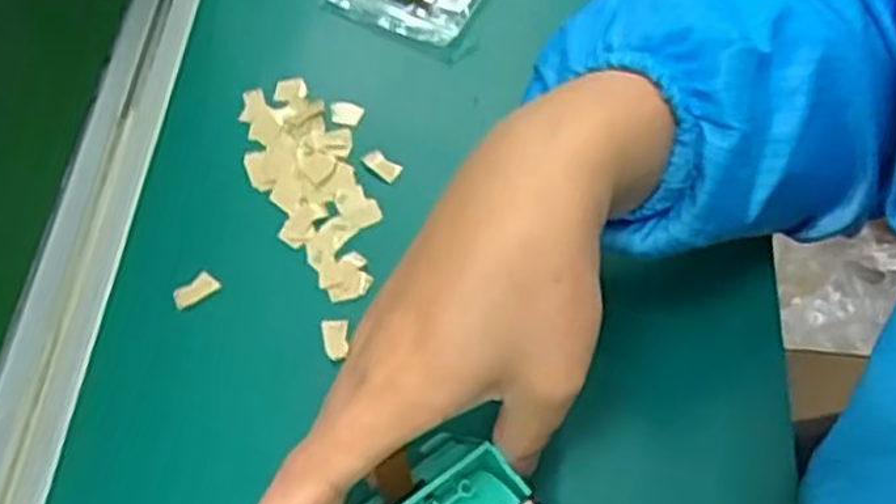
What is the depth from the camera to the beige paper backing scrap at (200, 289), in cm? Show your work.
Edges: (174, 306), (216, 278)
Real span across the line of sight ≈ 2.3 cm
Span in the image = sqrt((216 - 174)^2 + (306 - 278)^2) = 50 px
Focal length ≈ 930 px
Depth = focal length * real span / span in the image = 930 * 2.3 / 50 = 42.8 cm
